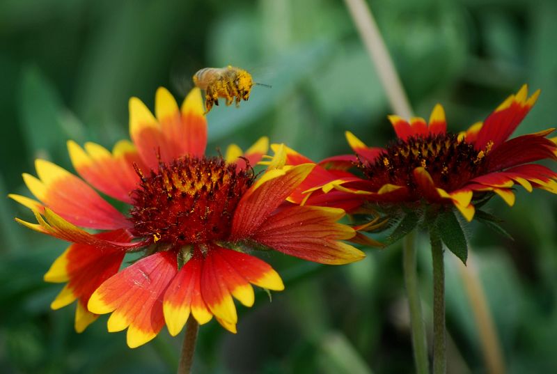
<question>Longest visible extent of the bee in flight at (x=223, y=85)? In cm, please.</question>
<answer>1.4</answer>
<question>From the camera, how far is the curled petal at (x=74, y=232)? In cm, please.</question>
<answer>21.7</answer>
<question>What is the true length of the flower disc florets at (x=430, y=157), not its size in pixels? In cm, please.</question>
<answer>2.4</answer>
